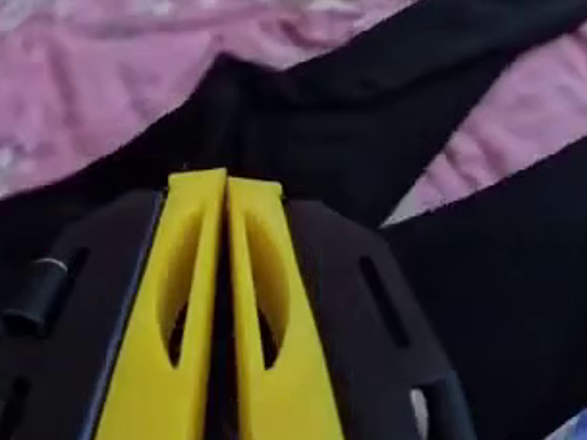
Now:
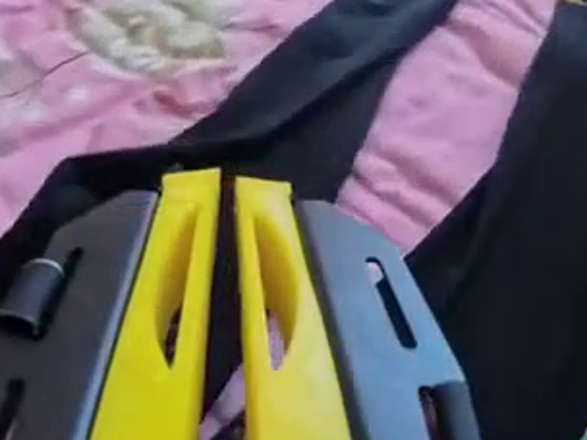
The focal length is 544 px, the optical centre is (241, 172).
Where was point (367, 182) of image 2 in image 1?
[457, 162]
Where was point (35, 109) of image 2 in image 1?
[166, 3]
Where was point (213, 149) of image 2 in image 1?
[324, 90]
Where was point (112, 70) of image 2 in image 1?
out of view
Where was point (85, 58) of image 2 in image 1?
out of view
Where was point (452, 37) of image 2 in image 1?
[575, 49]
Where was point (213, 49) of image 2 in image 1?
out of view
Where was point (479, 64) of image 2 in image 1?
out of view
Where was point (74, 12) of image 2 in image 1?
out of view
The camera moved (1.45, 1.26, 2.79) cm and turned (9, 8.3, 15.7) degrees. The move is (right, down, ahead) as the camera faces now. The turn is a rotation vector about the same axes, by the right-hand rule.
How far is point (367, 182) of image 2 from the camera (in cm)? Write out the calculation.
Same point in image 1: (457, 162)
Lens distortion: too large to triangulate
Depth by eye: about 41.0 cm
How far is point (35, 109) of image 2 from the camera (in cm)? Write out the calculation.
Same point in image 1: (166, 3)
Lens distortion: too large to triangulate
Depth by eye: about 49.2 cm
